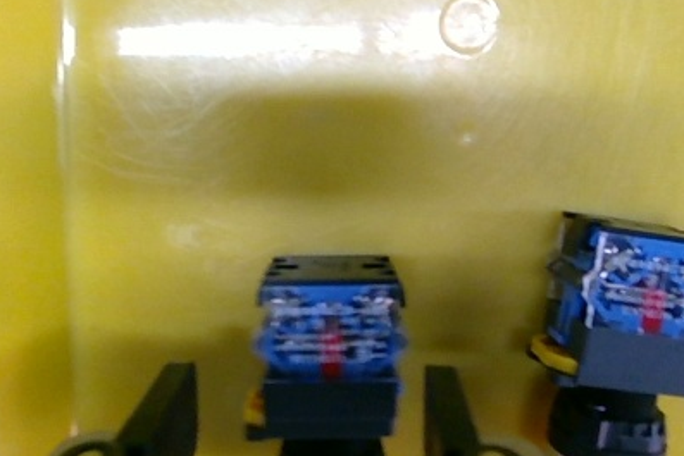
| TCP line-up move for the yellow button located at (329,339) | Right 4mm and up 17mm |
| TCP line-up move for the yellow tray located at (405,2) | Right 24mm and up 99mm |
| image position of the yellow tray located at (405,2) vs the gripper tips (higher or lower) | Higher |
